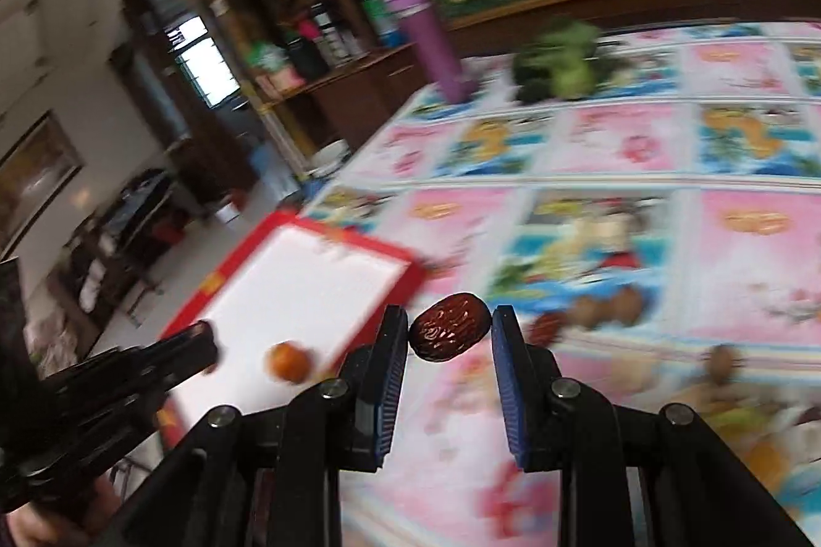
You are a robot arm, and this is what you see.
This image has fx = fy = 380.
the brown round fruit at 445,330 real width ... 2 centimeters
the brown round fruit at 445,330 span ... 3 centimeters
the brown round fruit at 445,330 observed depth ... 12 centimeters
